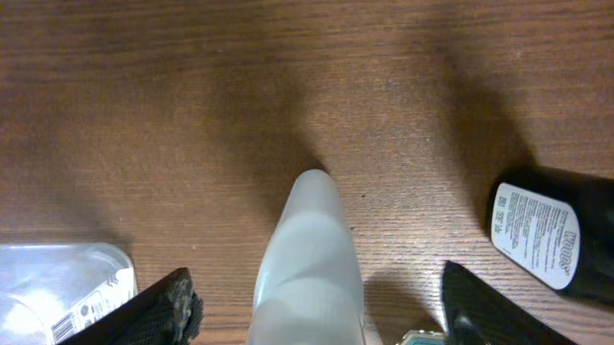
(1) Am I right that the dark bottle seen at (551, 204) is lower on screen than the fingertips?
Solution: No.
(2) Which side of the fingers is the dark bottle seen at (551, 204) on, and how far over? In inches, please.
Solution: 4.0in right, roughly.
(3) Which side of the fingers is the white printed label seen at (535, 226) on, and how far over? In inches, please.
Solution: 4.0in right, roughly.
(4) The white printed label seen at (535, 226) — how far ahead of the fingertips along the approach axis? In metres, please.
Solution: Something like 0.041m.
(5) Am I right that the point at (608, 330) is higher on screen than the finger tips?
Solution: No.
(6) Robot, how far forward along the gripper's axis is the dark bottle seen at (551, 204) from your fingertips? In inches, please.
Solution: About 1.5in, forward only.
